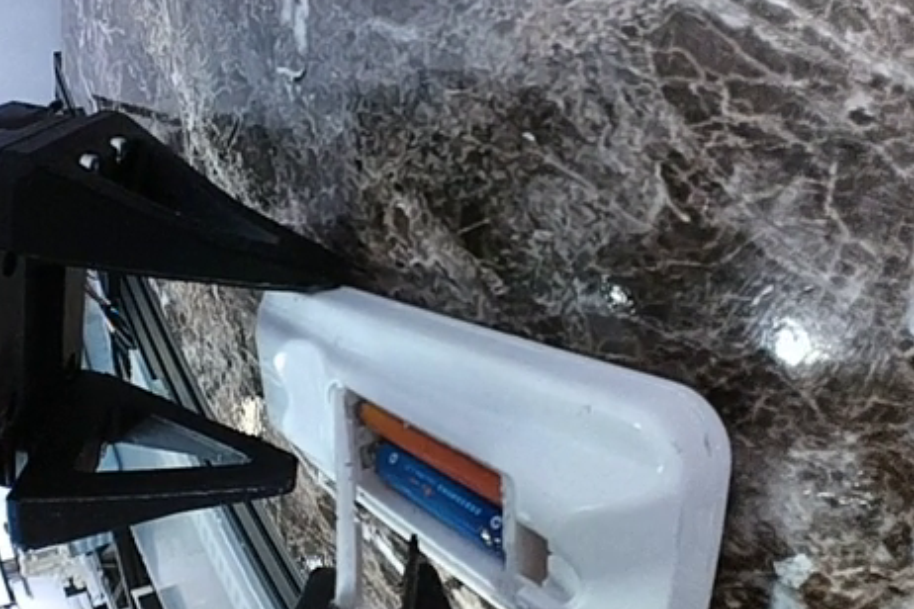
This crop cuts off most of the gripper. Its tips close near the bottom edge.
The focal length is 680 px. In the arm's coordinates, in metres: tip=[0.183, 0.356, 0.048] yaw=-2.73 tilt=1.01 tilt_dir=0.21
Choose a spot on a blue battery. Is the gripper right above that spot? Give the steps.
Blue battery: at (438, 495)
Where the gripper would land: (483, 539)
Gap right in the picture ~ -0.014 m
Gap up in the picture ~ 0.002 m
Picture right, in the arm's axes = (cos(yaw), sin(yaw)) = (cos(-2.73), sin(-2.73)) = (-0.916, -0.400)
Picture up, in the arm's axes = (-sin(yaw), cos(yaw)) = (0.400, -0.916)
Move = gap right * picture right + gap up * picture up = -0.014 * (-0.916, -0.400) + 0.002 * (0.400, -0.916) = (0.014, 0.004) m
Goal = tip + move = (0.183, 0.356) + (0.014, 0.004) = (0.197, 0.360) m
Distance to move = sqrt(0.014**2 + 0.004**2) = 0.015 m
Lined up (within 0.02 m)? 0.015 < 0.02, so yes
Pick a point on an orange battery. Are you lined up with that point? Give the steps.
Orange battery: at (430, 451)
Where the gripper would land: (483, 539)
Gap right in the picture ~ -0.015 m
Gap up in the picture ~ 0.011 m
Picture right, in the arm's axes = (cos(yaw), sin(yaw)) = (cos(-2.73), sin(-2.73)) = (-0.916, -0.400)
Picture up, in the arm's axes = (-sin(yaw), cos(yaw)) = (0.400, -0.916)
Move = gap right * picture right + gap up * picture up = -0.015 * (-0.916, -0.400) + 0.011 * (0.400, -0.916) = (0.018, -0.004) m
Goal = tip + move = (0.183, 0.356) + (0.018, -0.004) = (0.201, 0.352) m
Distance to move = sqrt(0.018**2 + (-0.004)**2) = 0.018 m
Lined up (within 0.02 m)? 0.018 < 0.02, so yes
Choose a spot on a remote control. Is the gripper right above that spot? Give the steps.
Remote control: at (586, 428)
Where the gripper would land: (483, 539)
Gap right in the picture ~ 0.016 m
Gap up in the picture ~ 0.030 m
Picture right, in the arm's axes = (cos(yaw), sin(yaw)) = (cos(-2.73), sin(-2.73)) = (-0.916, -0.400)
Picture up, in the arm's axes = (-sin(yaw), cos(yaw)) = (0.400, -0.916)
Move = gap right * picture right + gap up * picture up = 0.016 * (-0.916, -0.400) + 0.030 * (0.400, -0.916) = (-0.003, -0.034) m
Goal = tip + move = (0.183, 0.356) + (-0.003, -0.034) = (0.180, 0.322) m
Distance to move = sqrt((-0.003)**2 + (-0.034)**2) = 0.034 m
Lined up (within 0.02 m)? 0.034 >= 0.02, so no
